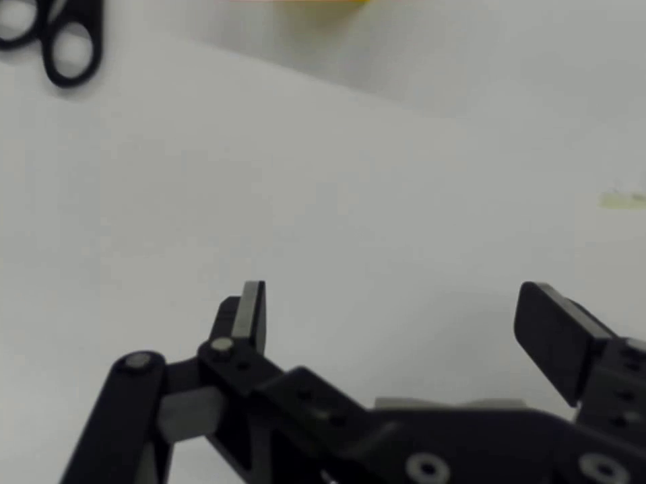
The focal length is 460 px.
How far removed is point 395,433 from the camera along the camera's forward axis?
0.079 metres

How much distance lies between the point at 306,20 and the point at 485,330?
0.194 meters

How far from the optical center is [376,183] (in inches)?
9.51

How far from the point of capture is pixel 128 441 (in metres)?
0.081

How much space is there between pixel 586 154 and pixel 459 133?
0.073 metres

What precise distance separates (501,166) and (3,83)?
24.7cm

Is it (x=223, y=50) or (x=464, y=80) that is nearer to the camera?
(x=223, y=50)

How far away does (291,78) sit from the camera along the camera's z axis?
22.3 cm

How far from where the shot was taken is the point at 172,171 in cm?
22.3

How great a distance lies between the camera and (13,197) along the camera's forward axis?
0.700 ft

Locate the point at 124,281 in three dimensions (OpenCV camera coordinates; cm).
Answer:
(-10.2, 2.0, 23.1)

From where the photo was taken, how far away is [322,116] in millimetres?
229

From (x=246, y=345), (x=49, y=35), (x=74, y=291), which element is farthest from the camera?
(x=74, y=291)

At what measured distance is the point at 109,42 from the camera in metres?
0.206

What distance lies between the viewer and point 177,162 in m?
0.222

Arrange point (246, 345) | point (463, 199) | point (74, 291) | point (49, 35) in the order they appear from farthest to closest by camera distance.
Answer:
point (463, 199), point (74, 291), point (49, 35), point (246, 345)

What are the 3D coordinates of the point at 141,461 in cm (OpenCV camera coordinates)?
(-3.1, 3.7, 7.7)

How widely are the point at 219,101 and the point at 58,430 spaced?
196 mm

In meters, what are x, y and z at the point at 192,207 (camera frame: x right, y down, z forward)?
(-0.066, -0.017, 0.228)

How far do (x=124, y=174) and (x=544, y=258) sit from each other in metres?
0.230

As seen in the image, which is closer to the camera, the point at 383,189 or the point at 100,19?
the point at 100,19

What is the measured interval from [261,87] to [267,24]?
0.028 metres

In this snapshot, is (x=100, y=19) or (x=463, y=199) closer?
(x=100, y=19)
